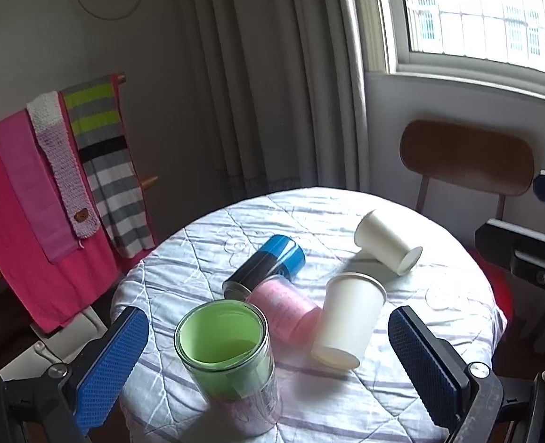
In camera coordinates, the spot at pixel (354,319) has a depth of 27cm.
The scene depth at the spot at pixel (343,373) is 27cm.
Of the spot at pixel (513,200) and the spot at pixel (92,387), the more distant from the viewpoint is the spot at pixel (513,200).
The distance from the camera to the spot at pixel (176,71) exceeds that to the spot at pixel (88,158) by 42cm.
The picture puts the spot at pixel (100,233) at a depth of 98cm.
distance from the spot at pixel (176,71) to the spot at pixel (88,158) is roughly 72cm
